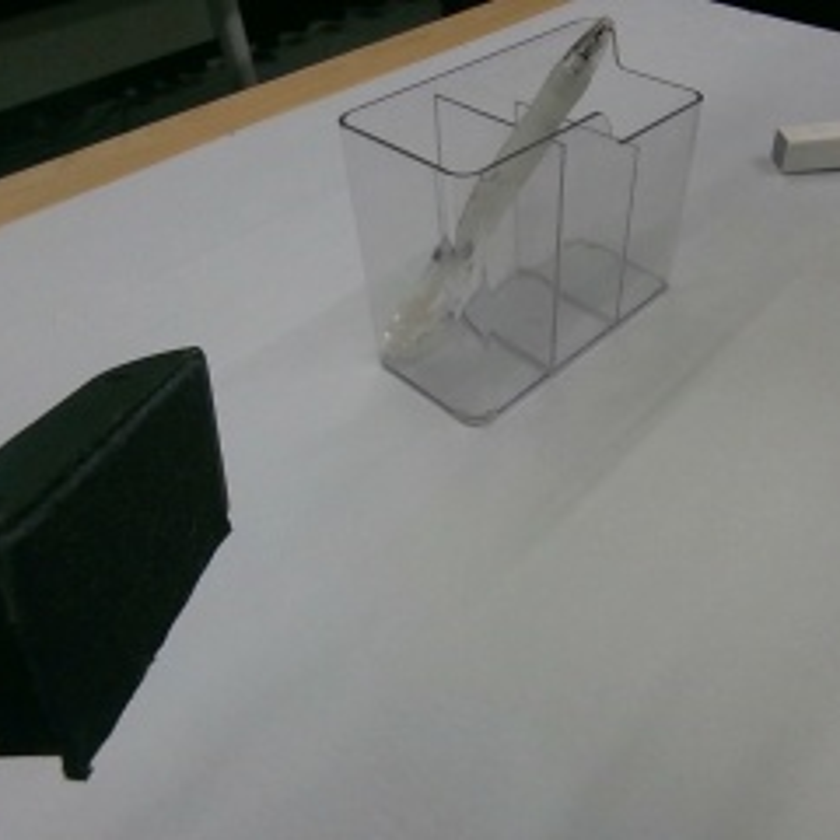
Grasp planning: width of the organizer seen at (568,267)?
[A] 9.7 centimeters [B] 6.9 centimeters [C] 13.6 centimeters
C

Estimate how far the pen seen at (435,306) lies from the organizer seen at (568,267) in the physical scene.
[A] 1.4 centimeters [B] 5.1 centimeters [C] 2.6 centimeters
B

